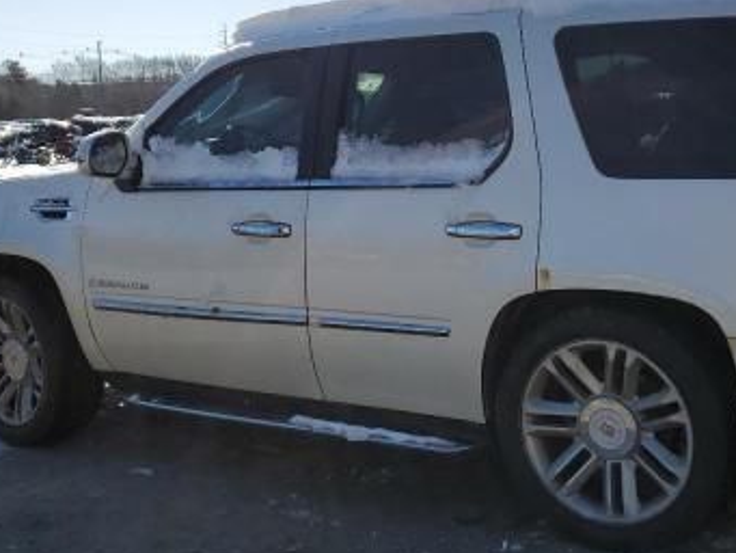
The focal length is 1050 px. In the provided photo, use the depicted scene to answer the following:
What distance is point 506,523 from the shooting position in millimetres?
4011

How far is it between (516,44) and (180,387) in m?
2.15

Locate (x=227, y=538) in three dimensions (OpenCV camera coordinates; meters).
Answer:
(-0.53, 1.00, 4.08)

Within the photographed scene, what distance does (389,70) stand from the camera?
13.2 feet

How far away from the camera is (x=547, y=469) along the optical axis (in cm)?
374

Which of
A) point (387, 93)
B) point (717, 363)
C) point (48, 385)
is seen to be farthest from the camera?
point (48, 385)

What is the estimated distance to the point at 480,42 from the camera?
3.81 m

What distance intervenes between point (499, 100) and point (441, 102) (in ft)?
0.83

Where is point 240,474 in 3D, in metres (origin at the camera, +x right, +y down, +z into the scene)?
(-0.56, 0.88, 4.79)

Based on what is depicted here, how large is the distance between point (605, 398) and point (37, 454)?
9.69ft

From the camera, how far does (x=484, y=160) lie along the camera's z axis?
12.2 ft

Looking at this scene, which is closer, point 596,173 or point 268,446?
point 596,173

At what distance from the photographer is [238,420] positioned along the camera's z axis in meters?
4.38

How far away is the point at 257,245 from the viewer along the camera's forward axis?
4.23m

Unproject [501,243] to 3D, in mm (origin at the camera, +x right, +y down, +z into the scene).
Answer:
(464, -116, 3625)

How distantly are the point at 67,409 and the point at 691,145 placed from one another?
10.7 ft

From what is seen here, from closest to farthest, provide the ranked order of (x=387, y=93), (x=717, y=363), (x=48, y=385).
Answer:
(x=717, y=363)
(x=387, y=93)
(x=48, y=385)

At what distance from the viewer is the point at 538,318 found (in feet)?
12.1

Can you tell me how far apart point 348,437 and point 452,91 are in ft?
4.55

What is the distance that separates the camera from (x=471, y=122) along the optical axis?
3.80m

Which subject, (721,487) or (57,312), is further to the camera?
(57,312)

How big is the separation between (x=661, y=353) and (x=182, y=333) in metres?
2.09

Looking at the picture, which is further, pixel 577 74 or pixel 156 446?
pixel 156 446
